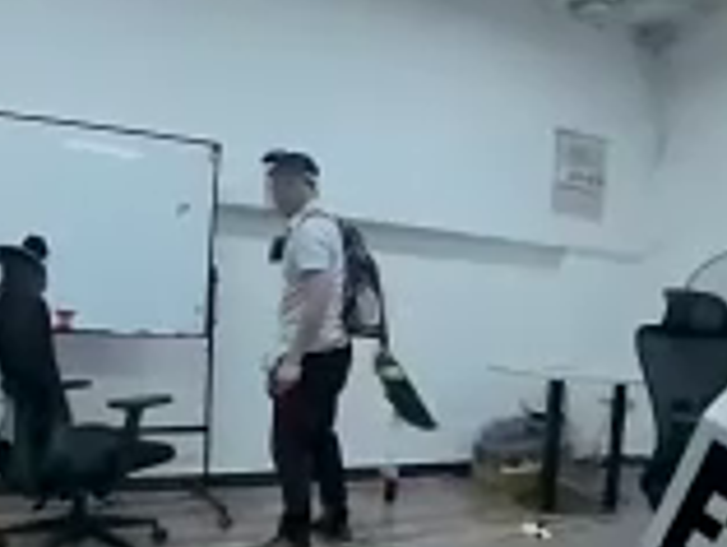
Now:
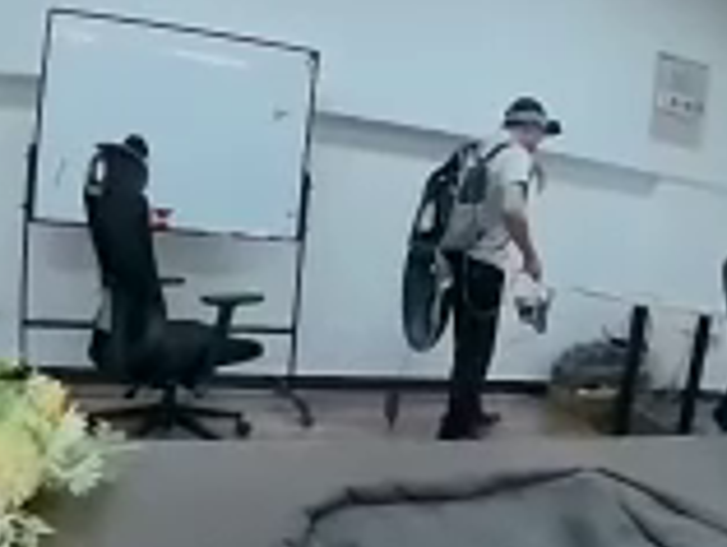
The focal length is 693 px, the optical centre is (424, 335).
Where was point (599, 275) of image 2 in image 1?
[513, 352]
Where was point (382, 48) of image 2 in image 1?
[282, 137]
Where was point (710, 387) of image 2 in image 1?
[633, 452]
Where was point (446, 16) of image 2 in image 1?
[346, 103]
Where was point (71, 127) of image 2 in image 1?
out of view
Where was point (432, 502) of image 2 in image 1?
out of view
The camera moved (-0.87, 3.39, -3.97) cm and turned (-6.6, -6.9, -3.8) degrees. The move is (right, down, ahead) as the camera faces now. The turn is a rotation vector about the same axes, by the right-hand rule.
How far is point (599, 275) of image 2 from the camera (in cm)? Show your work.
Match in image 1: (513, 352)
Lens distortion: small
Without the rotation = (513, 352) rotated by (6.6, 6.9, 3.8) degrees = (601, 280)
Shift in y = 280 − 275 = 5 px, too small to triangulate
Depth by eye ≈ 407.7 cm
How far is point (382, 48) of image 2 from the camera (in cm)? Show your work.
Match in image 1: (282, 137)
Lens distortion: too large to triangulate
Depth by eye ≈ 330.9 cm
